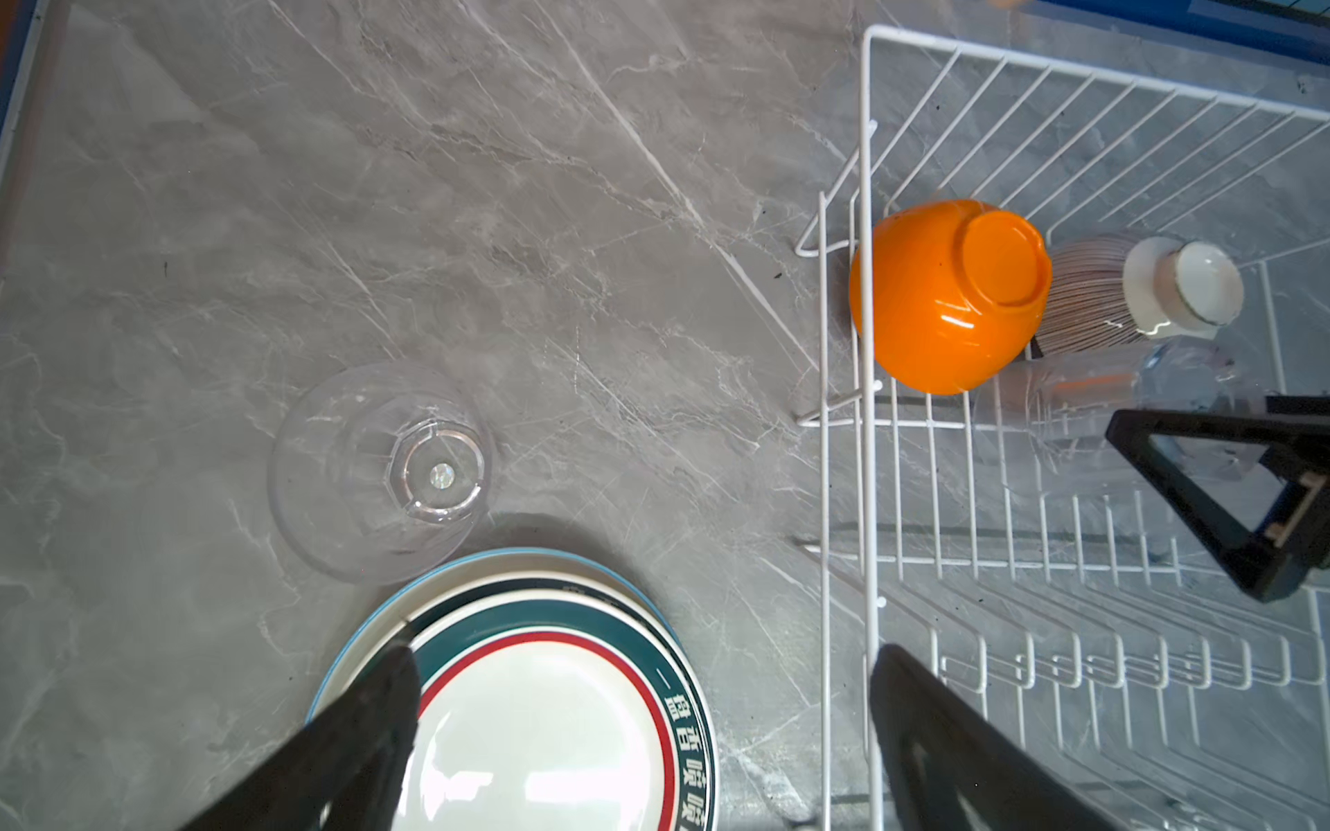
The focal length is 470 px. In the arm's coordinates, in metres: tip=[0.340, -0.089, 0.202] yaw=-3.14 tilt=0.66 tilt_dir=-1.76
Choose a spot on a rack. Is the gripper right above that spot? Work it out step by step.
Rack: pixel (1064, 604)
Going straight down, the gripper lands at: (597, 563)
Error right in the image ≈ 0.321 m
Error up in the image ≈ -0.035 m
Image right, in the arm's axes = (cos(yaw), sin(yaw)) = (cos(-3.14), sin(-3.14)) = (-1.000, -0.002)
Image up, in the arm's axes = (-sin(yaw), cos(yaw)) = (0.002, -1.000)
Move = error right * image right + error up * image up = 0.321 * (-1.000, -0.002) + (-0.035) * (0.002, -1.000) = (-0.321, 0.034) m
Target = tip + move = (0.340, -0.089) + (-0.321, 0.034) = (0.019, -0.055) m
Length of the move = sqrt((-0.321)^2 + 0.034^2) = 0.323 m
Lined up (within 0.02 m)? 0.323 >= 0.02, so no
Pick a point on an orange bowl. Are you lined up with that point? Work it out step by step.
Orange bowl: pixel (963, 269)
Going straight down, the gripper lands at: (597, 563)
Error right in the image ≈ 0.188 m
Error up in the image ≈ 0.146 m
Image right, in the arm's axes = (cos(yaw), sin(yaw)) = (cos(-3.14), sin(-3.14)) = (-1.000, -0.002)
Image up, in the arm's axes = (-sin(yaw), cos(yaw)) = (0.002, -1.000)
Move = error right * image right + error up * image up = 0.188 * (-1.000, -0.002) + 0.146 * (0.002, -1.000) = (-0.188, -0.146) m
Target = tip + move = (0.340, -0.089) + (-0.188, -0.146) = (0.152, -0.235) m
Length of the move = sqrt((-0.188)^2 + (-0.146)^2) = 0.238 m
Lined up (within 0.02 m)? 0.238 >= 0.02, so no
